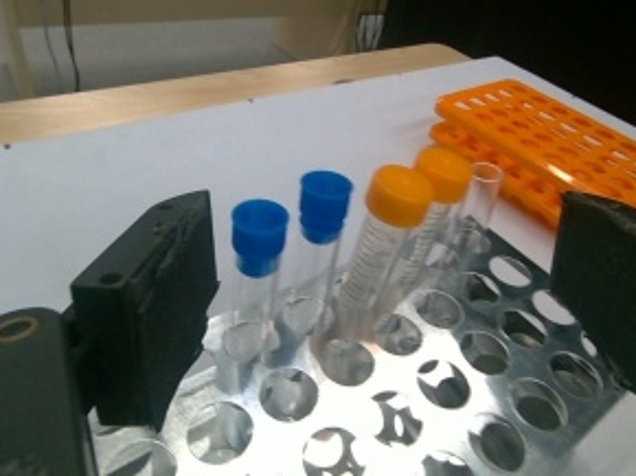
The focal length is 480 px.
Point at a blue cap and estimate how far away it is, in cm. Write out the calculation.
Position in the image: (323, 185)
Endpoints: (326, 172), (326, 242)
Span in pixels = 242 − 172 = 70 px
True span ≈ 2.2 cm
Depth = focal length × true span / span in pixels = 480 × 2.2 / 70 = 15.1 cm
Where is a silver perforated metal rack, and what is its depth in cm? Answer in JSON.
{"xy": [477, 389], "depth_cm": 16.1}
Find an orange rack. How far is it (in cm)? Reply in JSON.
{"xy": [512, 128], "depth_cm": 38.7}
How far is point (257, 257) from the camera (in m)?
0.135
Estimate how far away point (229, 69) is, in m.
2.035
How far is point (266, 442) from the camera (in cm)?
13.6
